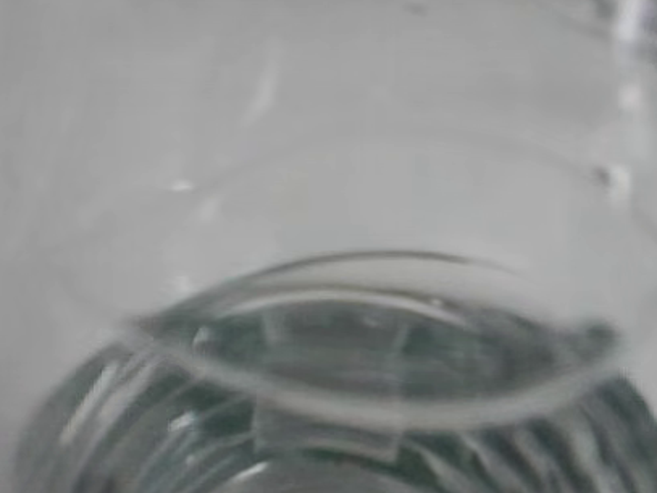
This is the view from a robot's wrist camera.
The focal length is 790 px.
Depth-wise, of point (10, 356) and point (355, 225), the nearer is point (10, 356).
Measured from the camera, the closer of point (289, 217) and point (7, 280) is point (7, 280).
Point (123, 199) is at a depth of 31.9 cm.
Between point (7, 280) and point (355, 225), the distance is 13.0 cm.
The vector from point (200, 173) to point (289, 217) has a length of 4.9 cm.
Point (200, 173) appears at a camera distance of 33.9 cm.
